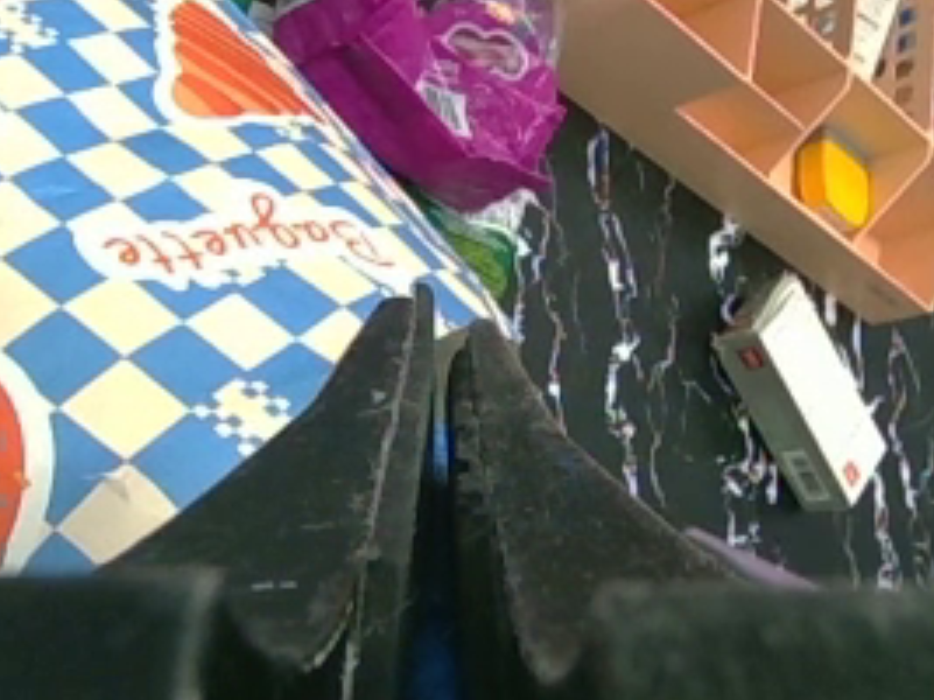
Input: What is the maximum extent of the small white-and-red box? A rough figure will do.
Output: 12 cm
